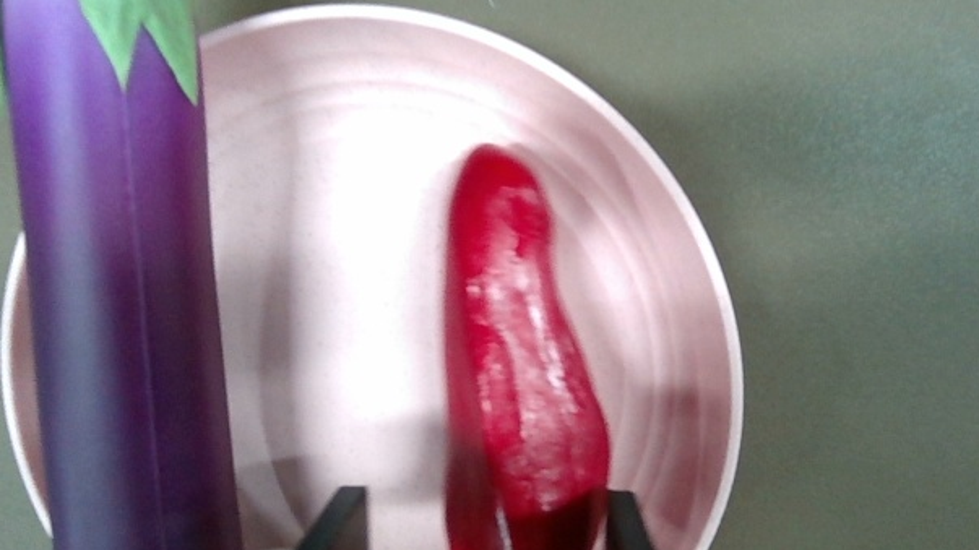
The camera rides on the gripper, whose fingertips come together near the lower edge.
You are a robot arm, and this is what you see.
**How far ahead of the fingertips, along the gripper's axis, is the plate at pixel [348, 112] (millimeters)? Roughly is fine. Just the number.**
19

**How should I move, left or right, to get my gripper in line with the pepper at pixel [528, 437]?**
right

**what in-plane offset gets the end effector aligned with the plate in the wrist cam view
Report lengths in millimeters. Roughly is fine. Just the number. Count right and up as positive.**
(-38, +114)

